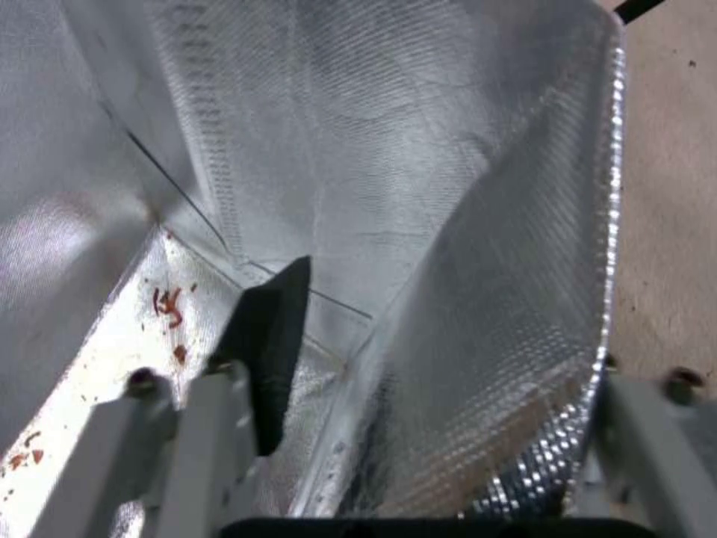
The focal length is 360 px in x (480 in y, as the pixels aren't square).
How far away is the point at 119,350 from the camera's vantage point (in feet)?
0.888

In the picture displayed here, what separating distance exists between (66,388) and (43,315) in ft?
0.142

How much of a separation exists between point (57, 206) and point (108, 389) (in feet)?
0.336

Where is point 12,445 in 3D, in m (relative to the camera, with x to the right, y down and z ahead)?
(-0.228, 0.085, 0.235)

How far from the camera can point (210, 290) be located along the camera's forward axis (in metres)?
0.300

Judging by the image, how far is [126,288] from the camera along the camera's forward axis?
0.930ft

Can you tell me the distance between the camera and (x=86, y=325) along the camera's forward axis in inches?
10.42

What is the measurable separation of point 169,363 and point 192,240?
0.246ft

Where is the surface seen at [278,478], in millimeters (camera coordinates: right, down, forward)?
(-62, 114, 265)

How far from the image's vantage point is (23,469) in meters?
0.232

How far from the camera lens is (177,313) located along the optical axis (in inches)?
11.38

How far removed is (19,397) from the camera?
0.235 meters

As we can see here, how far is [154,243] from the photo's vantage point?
300 millimetres

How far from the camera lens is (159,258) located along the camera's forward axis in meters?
0.298

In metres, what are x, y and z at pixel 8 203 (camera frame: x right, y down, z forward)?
(-0.195, -0.028, 0.198)

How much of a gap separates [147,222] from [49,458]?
0.457ft

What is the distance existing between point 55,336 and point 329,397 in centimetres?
19.4

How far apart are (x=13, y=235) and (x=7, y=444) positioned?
107 mm
